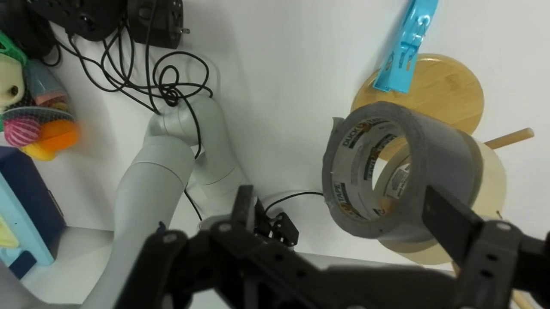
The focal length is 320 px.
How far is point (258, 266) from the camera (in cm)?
8.9
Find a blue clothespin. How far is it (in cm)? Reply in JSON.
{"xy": [394, 77], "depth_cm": 35.1}
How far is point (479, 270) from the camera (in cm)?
8.6
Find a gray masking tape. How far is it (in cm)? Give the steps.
Position in the image: (444, 159)
Edges: (380, 239), (418, 113)
Span in pixels = sqrt((418 - 380)^2 + (239 - 113)^2) = 132 px
True span: about 8.9 cm
Depth = focal length * true span / span in pixels = 320 * 8.9 / 132 = 21.6 cm
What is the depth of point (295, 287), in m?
0.080
